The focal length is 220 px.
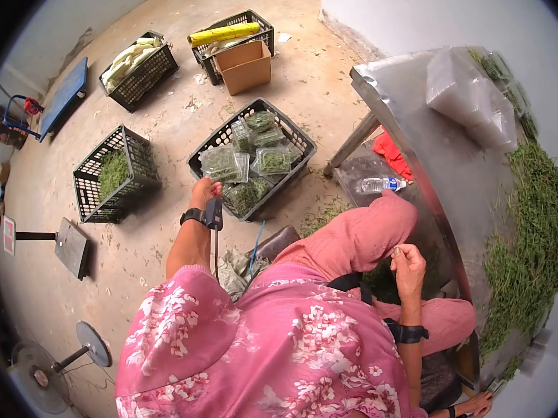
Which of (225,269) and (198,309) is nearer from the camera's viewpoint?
(198,309)

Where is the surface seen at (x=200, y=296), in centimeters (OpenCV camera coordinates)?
(-9.0, 9.7, 21.6)

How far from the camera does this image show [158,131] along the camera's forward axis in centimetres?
112.6

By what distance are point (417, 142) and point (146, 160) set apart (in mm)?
1252

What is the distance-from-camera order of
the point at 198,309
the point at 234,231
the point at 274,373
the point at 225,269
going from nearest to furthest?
the point at 274,373, the point at 198,309, the point at 225,269, the point at 234,231

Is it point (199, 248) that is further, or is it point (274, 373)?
point (199, 248)

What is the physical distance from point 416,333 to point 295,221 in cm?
85.4

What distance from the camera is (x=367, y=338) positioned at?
0.233 meters

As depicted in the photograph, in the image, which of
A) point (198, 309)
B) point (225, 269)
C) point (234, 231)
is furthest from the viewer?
point (234, 231)

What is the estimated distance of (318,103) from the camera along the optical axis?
1143 millimetres

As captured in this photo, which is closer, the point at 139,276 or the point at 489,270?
the point at 489,270

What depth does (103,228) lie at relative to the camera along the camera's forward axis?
111.1 cm

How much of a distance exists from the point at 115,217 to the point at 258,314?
1305 millimetres

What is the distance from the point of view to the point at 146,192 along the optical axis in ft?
3.521

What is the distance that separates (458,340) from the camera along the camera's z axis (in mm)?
277

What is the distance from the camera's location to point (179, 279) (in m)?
0.231

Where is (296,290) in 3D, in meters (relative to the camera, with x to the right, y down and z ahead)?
(0.028, 0.136, 0.337)

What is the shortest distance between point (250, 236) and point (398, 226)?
784 mm

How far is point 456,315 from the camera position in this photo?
29.8 centimetres

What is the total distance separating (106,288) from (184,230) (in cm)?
140.8

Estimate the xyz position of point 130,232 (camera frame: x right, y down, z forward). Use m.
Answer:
(-0.951, 0.137, 1.123)

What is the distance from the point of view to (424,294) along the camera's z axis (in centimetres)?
94.7

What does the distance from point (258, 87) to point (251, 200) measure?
2.358 ft
